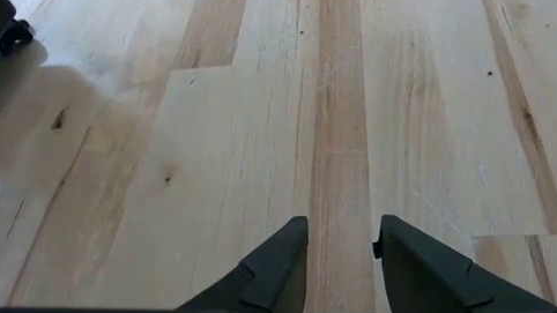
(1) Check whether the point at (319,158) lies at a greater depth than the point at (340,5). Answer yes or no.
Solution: No.
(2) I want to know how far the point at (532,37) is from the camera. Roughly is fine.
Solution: About 0.21 m.
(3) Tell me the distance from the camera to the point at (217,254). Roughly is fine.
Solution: About 0.18 m.
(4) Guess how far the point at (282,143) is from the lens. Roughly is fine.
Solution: About 0.21 m.
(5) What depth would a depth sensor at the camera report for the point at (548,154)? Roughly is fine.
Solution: About 0.17 m.
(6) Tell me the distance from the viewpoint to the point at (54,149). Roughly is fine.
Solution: About 0.25 m.
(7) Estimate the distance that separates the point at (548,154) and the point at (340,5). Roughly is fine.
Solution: About 0.17 m.
